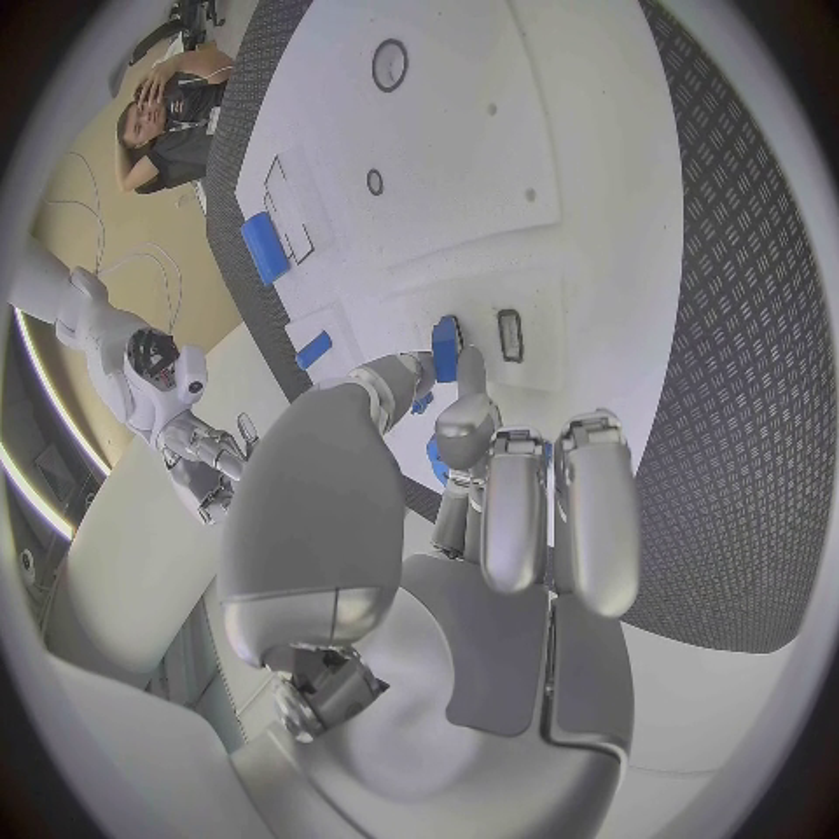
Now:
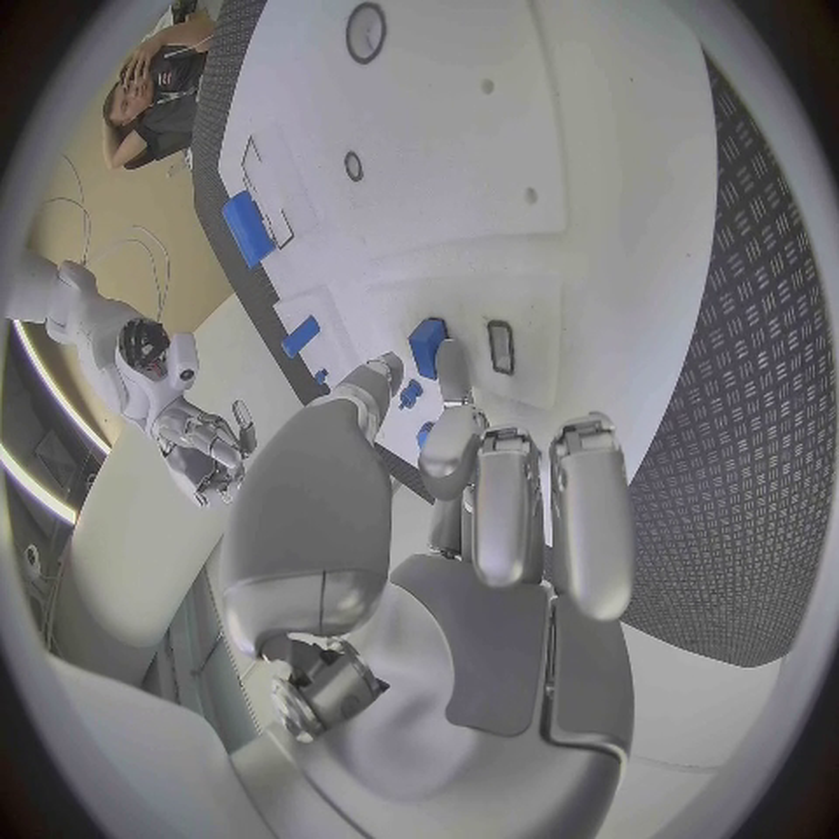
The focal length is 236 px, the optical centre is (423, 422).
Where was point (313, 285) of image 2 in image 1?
[327, 301]
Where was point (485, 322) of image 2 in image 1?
[495, 313]
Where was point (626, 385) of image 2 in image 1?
[626, 357]
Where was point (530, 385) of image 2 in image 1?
[538, 370]
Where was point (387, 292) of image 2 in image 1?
[401, 298]
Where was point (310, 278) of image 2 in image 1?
[324, 294]
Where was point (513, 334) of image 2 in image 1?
[520, 321]
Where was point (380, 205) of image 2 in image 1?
[397, 215]
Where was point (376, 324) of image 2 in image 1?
[389, 332]
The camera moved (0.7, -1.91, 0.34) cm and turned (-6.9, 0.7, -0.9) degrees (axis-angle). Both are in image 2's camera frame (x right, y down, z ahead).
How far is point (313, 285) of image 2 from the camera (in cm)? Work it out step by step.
Same point in image 1: (327, 301)
Lens distortion: too large to triangulate
Depth ≈ 18.8 cm
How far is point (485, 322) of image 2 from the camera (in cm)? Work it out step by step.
Same point in image 1: (495, 313)
Lens distortion: too large to triangulate
Depth ≈ 10.0 cm
